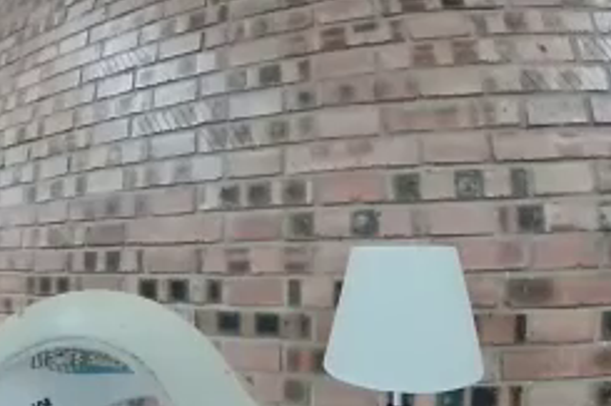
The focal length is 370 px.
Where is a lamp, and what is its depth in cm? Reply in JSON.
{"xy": [400, 330], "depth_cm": 40.4}
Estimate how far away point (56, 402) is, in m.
0.110
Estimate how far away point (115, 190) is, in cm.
80.7
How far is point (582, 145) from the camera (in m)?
0.498
